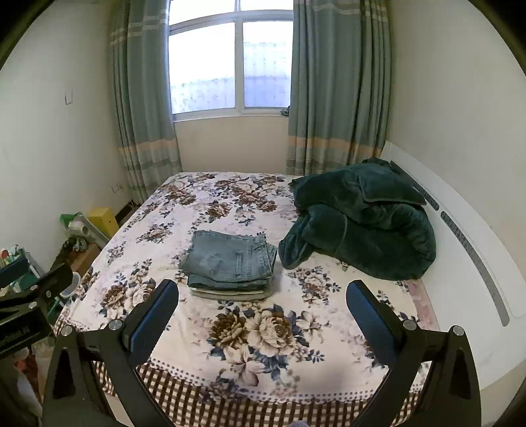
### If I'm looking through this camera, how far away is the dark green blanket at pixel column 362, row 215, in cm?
87.4 cm

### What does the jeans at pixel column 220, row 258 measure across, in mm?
298 mm

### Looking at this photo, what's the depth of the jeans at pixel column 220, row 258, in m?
0.714 m

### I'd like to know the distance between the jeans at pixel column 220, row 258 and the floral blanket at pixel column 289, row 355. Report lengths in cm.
42.8 cm

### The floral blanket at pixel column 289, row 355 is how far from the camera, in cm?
58.2 cm

